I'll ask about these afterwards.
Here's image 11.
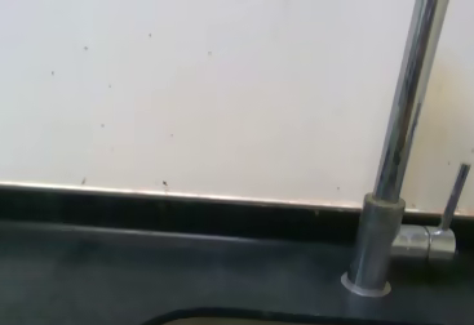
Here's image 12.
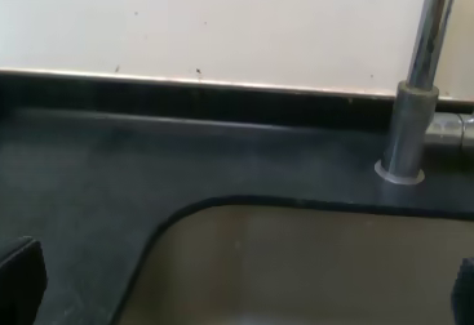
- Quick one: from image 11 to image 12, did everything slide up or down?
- Up.
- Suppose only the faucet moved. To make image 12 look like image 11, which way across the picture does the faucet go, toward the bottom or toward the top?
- Toward the bottom.
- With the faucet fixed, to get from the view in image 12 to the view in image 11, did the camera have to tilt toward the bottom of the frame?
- No.
